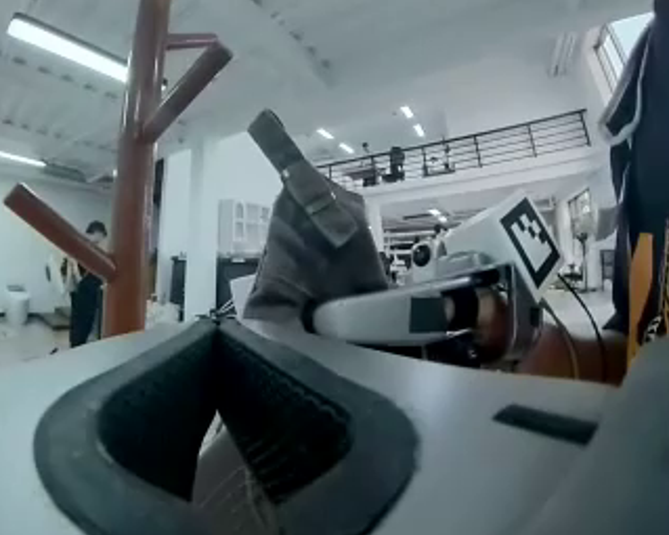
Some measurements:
I want to know how far the surface at (36, 133) is from the camera. Use feet. Round it. Answer: 9
Find a rack and give the pixel. Answer: (143, 156)
